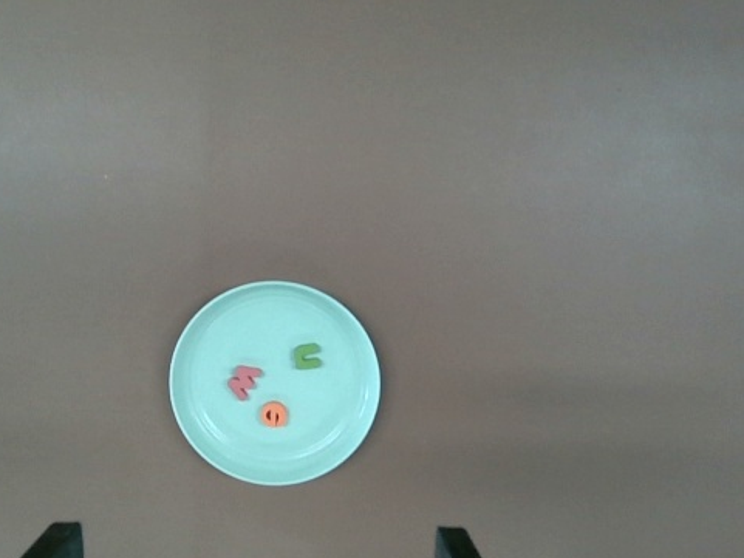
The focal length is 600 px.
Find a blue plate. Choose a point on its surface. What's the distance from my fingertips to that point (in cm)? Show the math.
Where the fingertips would meet: at (264, 540), depth: about 16.4 cm
Blue plate: at (280, 328), depth: about 57.6 cm
Ahead = object depth - fingertip depth = 57.6 - 16.4 = 41.2 cm
Right of the fingertips: about -1.1 cm
Down from the fingertips: about -5.4 cm
Total distance = sqrt(ahead^2 + right^2 + down^2) = sqrt(41.2^2 + (-1.1)^2 + (-5.4)^2) = 41.6 cm
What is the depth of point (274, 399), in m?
0.587
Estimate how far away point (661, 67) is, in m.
0.540
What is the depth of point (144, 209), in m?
0.564
